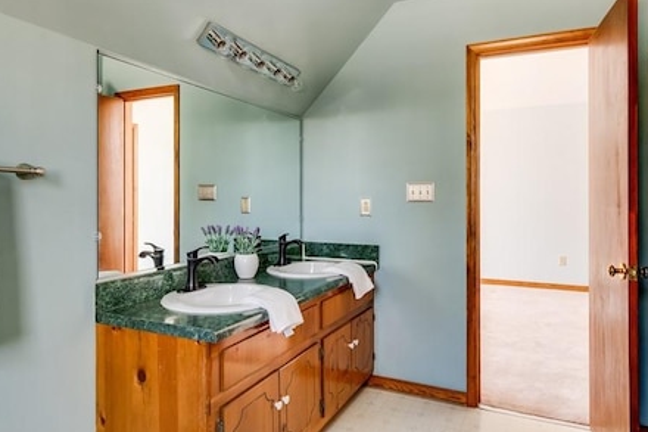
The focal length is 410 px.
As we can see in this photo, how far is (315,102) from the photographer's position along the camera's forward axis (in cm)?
277

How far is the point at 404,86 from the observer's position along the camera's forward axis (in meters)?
2.50

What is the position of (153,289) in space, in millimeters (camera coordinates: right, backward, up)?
(-697, -1779, -297)

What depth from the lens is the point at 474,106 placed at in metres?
2.34

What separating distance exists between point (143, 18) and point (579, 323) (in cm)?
422

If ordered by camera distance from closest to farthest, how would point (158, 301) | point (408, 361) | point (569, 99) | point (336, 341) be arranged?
point (158, 301), point (336, 341), point (408, 361), point (569, 99)

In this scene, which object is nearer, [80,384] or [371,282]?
[80,384]

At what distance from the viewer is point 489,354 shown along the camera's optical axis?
318 centimetres

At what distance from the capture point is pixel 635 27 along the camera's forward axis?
4.93ft

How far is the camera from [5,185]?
1.31m

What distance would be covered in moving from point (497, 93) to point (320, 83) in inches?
113

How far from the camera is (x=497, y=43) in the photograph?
226 centimetres

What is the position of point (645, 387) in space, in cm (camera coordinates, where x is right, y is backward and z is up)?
(161, -204, -85)

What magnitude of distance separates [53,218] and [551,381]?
2922 mm

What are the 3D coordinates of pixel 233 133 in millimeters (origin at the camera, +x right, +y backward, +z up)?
(-503, -2332, 471)

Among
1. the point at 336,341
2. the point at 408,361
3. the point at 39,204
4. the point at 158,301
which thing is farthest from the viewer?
the point at 408,361

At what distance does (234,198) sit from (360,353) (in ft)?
3.81

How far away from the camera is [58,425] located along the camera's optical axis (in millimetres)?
1506

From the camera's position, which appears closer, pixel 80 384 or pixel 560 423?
pixel 80 384

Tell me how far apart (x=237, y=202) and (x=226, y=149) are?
306 millimetres

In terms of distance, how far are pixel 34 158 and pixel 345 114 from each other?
177 centimetres

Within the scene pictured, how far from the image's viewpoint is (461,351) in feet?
8.02
